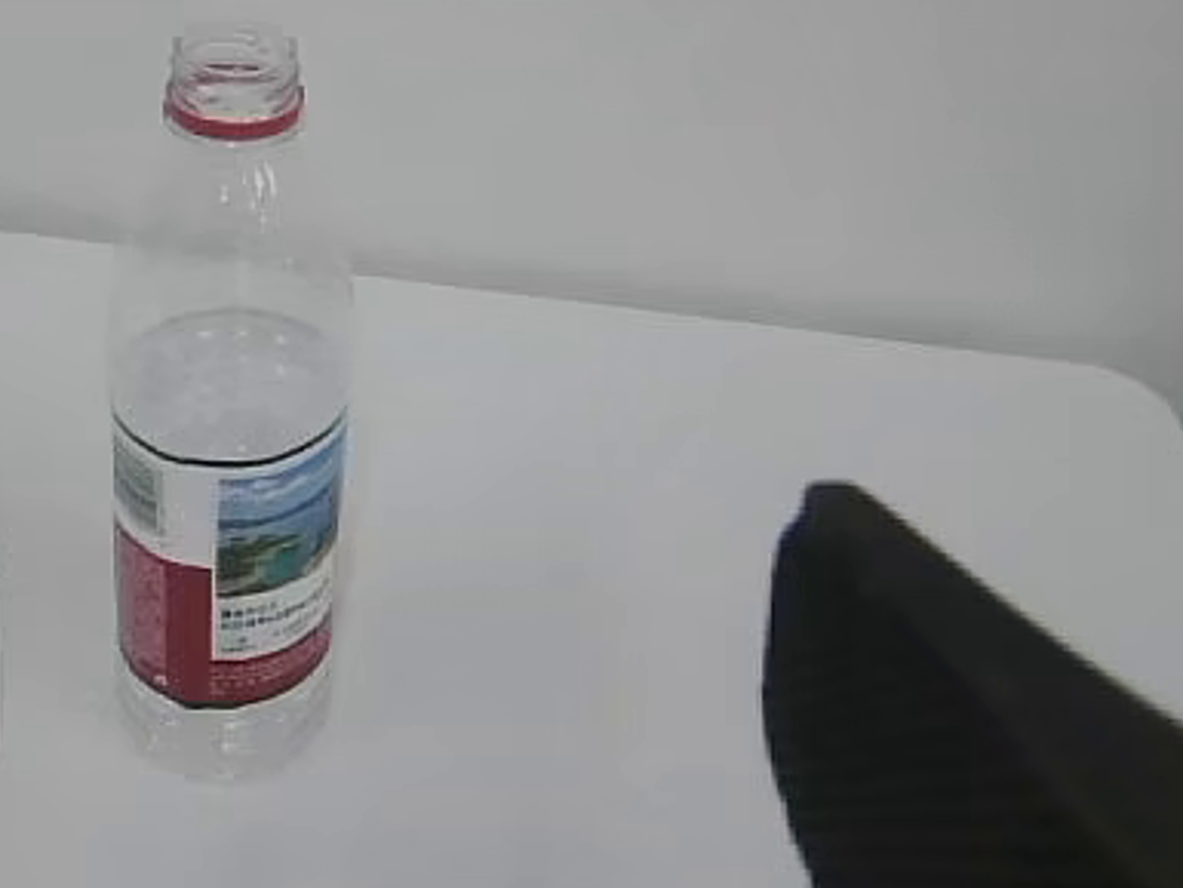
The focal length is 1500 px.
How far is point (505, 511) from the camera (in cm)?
53.7
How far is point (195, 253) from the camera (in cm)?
35.5
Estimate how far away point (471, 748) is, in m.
0.45
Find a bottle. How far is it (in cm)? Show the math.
Position in the image: (235, 284)
Endpoints: (112, 402), (345, 402)
Apparent span = 345 - 112 = 233 px
True span: about 5.8 cm
Distance = focal length * true span / apparent span = 1500 * 5.8 / 233 = 37.3 cm
